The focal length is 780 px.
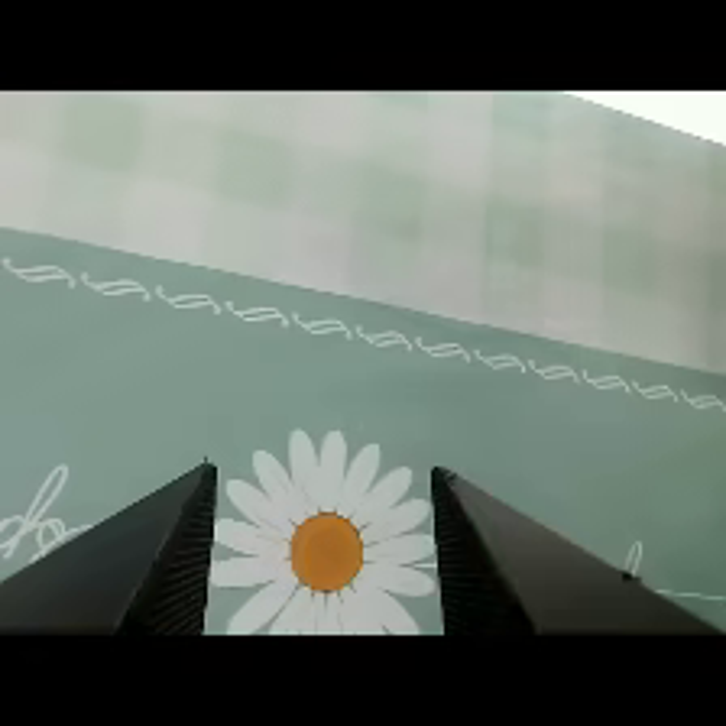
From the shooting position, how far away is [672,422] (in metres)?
0.46

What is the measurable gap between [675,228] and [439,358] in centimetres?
18.8

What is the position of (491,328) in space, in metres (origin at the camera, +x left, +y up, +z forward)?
(-0.084, 0.026, 0.431)

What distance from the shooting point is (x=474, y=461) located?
1.355ft

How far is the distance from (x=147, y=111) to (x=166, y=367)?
13.0cm

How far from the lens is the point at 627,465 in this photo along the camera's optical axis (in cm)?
44.4

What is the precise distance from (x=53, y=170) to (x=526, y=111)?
0.27 m

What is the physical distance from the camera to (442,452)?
40.8 cm

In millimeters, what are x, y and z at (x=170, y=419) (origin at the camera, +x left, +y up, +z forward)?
(79, -21, 366)

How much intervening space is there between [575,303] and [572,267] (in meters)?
0.02

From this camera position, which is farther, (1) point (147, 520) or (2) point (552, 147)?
(2) point (552, 147)

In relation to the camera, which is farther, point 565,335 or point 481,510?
point 565,335

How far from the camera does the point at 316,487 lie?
38.2 cm

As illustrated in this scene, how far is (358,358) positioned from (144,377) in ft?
0.35

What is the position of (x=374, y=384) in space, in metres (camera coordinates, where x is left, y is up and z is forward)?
(-0.019, -0.004, 0.402)

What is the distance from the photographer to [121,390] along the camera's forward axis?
0.36m

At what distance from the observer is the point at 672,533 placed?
0.45 meters

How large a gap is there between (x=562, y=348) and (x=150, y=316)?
0.753ft

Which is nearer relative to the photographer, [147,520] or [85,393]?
[147,520]

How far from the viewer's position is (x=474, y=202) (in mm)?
441

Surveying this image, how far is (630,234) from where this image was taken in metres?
0.47
